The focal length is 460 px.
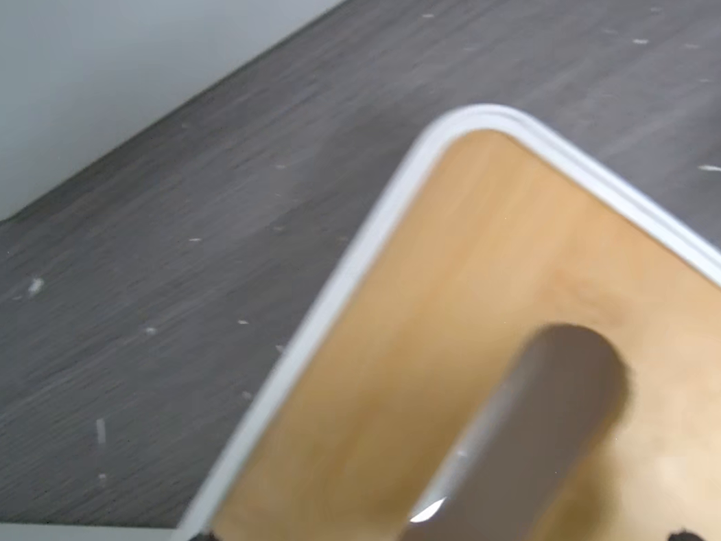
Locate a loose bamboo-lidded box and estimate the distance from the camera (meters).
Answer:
[548,279], 0.100 meters

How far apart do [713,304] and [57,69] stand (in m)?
0.179

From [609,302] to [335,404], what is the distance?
67 mm

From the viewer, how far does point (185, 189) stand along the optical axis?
18.6 centimetres

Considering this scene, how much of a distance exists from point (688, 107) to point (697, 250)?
8.6 cm

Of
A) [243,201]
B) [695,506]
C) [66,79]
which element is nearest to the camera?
[695,506]

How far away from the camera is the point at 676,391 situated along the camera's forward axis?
0.094 m

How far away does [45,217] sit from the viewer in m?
0.197

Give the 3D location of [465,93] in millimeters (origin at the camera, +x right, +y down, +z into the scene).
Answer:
(39, -59, 167)

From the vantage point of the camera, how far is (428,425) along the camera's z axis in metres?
0.104

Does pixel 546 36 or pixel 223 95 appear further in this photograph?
pixel 223 95

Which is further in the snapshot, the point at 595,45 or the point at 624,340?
the point at 595,45

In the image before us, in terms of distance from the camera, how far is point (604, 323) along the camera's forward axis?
0.097 meters

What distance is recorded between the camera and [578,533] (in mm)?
97

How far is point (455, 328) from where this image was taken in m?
0.104

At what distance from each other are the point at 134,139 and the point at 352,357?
13.2 centimetres

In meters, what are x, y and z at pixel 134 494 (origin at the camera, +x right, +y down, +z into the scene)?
(-0.085, 0.081, 0.188)

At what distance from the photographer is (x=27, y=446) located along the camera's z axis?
0.197 m
